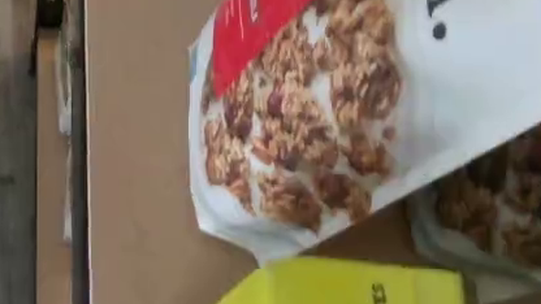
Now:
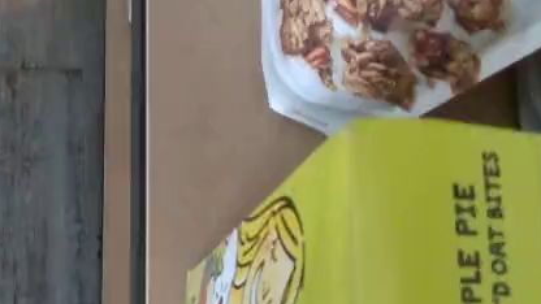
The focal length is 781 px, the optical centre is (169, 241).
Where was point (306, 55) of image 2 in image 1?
[228, 185]
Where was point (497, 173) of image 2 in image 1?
[384, 300]
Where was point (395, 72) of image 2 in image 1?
[304, 202]
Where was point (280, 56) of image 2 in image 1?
[206, 185]
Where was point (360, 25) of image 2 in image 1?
[273, 164]
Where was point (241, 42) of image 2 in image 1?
[172, 171]
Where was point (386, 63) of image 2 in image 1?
[296, 194]
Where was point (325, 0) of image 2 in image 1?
[243, 142]
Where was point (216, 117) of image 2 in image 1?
[152, 237]
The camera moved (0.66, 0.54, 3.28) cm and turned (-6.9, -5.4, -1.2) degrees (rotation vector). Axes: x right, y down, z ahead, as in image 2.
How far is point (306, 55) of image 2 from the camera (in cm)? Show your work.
Same point in image 1: (228, 185)
Lens distortion: small
With the camera's turn undone = (228, 185) rotated by (6.9, 5.4, 1.2) degrees = (307, 90)
Shift in y = 90 - 55 = 35 px
Pixels from centre = 90 - 241 = -151 px
Depth = (focal length × move down - pixels from centre × move ahead) / shift = (781 × 0.54 - (-151) × 3.28) / 35 = (421.74 - (-495.28)) / 35 = 917.02 / 35 = 26.2 cm
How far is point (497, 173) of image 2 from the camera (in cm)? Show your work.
Same point in image 1: (384, 300)
Lens distortion: small
With the camera's turn undone = (384, 300) rotated by (6.9, 5.4, 1.2) degrees = (465, 212)
Shift in y = 212 - 173 = 39 px
Pixels from centre = 212 - 241 = -29 px
Depth = (focal length × move down - pixels from centre × move ahead) / shift = (781 × 0.54 - (-29) × 3.28) / 39 = (421.74 - (-95.12)) / 39 = 516.86 / 39 = 13.3 cm
